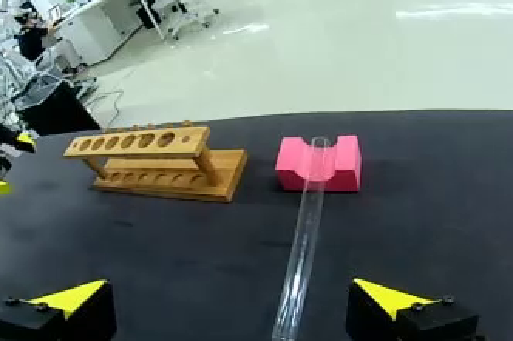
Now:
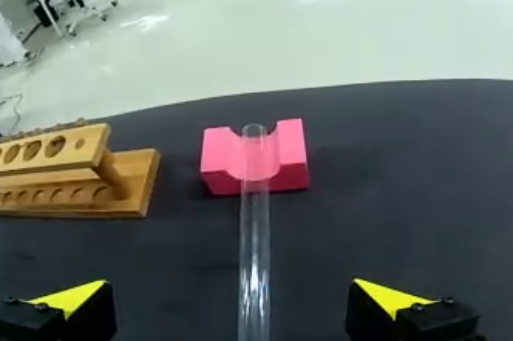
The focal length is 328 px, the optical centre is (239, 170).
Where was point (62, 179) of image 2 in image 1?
[166, 166]
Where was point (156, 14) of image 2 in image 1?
[257, 23]
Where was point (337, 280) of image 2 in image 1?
[369, 266]
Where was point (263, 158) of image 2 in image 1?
[324, 164]
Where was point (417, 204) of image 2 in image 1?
[447, 215]
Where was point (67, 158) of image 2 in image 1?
[174, 149]
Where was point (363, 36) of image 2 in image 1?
[455, 58]
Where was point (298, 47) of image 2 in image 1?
[392, 66]
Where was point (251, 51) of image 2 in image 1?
[347, 67]
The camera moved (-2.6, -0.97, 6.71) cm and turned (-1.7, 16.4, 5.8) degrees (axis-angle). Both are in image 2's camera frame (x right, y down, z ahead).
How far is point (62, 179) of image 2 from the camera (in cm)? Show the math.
Match in image 1: (166, 166)
Lens distortion: too large to triangulate
Depth by eye ≈ 30.8 cm
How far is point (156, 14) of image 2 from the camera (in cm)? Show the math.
Match in image 1: (257, 23)
Lens distortion: too large to triangulate
Depth by eye ≈ 244.1 cm
